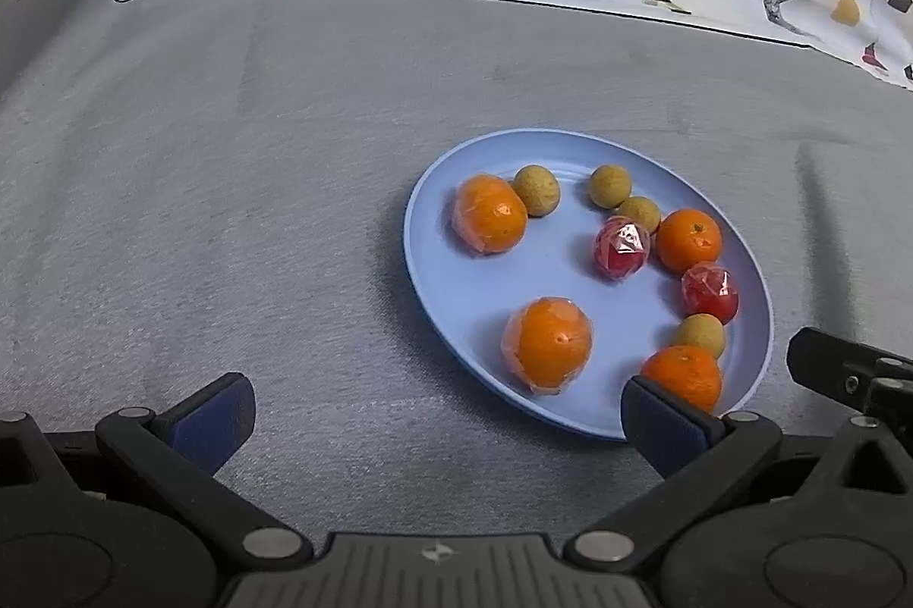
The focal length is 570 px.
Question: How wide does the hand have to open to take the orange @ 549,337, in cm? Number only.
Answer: 3.8

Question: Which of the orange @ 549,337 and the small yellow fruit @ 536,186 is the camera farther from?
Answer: small yellow fruit

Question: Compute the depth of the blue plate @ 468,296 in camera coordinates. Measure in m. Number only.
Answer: 0.269

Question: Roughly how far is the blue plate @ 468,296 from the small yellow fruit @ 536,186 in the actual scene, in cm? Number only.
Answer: 7.6

